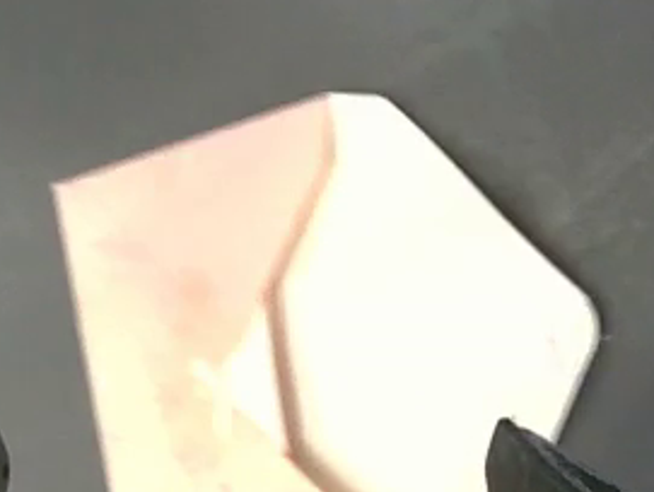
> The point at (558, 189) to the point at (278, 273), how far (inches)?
3.5 inches
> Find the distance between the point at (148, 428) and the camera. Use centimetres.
32.3 centimetres
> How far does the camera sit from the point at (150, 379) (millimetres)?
322 millimetres
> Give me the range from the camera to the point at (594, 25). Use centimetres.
26.3 centimetres
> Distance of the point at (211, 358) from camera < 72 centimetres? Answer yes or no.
Yes
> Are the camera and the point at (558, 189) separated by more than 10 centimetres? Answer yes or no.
Yes
